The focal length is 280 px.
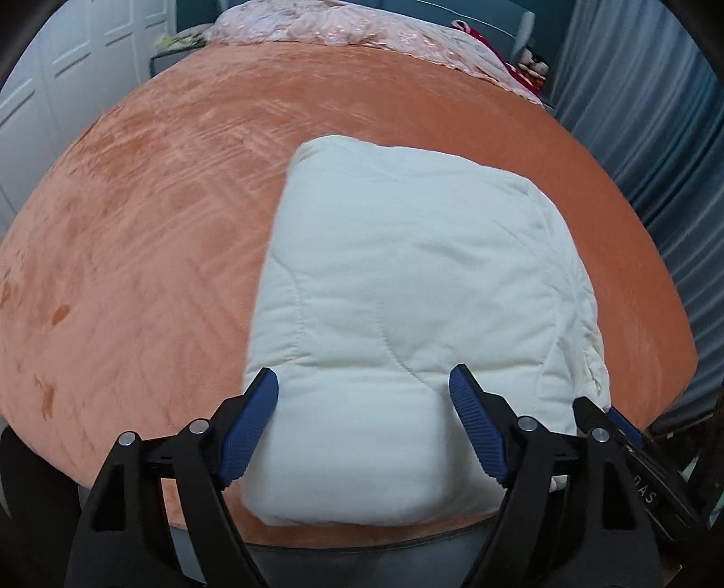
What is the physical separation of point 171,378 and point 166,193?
0.751 feet

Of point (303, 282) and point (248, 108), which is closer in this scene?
point (303, 282)

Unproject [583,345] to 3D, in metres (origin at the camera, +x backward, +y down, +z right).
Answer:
(-0.154, 0.037, 0.162)

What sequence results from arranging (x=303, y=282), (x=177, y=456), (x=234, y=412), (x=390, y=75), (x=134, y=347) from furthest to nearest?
1. (x=390, y=75)
2. (x=134, y=347)
3. (x=303, y=282)
4. (x=234, y=412)
5. (x=177, y=456)

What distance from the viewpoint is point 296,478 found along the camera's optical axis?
97 millimetres

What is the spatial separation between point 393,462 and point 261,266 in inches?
7.51

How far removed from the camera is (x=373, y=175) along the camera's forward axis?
191mm

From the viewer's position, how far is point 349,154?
0.673 ft

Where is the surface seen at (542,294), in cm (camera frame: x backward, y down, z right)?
(-15.2, 0.0, 11.6)

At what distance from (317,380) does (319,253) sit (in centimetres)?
6.9

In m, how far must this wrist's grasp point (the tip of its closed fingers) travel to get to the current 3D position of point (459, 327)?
0.05

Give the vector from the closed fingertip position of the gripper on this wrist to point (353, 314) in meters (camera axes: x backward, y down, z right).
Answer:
(-0.007, -0.025, -0.004)

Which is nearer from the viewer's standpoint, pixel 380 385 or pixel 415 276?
pixel 380 385

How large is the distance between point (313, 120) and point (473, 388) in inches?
17.84

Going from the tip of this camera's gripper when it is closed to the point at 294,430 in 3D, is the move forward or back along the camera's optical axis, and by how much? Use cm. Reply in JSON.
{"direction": "back", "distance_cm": 2.4}

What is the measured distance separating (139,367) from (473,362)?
0.24m

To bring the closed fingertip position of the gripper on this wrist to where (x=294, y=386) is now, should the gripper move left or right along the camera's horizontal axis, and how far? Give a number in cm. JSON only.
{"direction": "left", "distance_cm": 3.0}

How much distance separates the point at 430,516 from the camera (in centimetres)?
9.5

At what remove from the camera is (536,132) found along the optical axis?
65.2 cm

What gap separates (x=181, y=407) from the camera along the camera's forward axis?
15.9 cm

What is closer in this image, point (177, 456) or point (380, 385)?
point (177, 456)

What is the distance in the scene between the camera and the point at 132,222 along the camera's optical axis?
0.23 m

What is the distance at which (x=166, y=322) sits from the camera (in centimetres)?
18.9

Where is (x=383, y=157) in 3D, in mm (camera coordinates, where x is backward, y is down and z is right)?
(-206, -110, 18)

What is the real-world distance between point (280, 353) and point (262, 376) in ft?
0.09

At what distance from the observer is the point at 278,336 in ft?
0.44

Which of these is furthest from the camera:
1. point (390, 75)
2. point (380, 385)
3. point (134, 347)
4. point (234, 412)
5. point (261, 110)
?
point (390, 75)
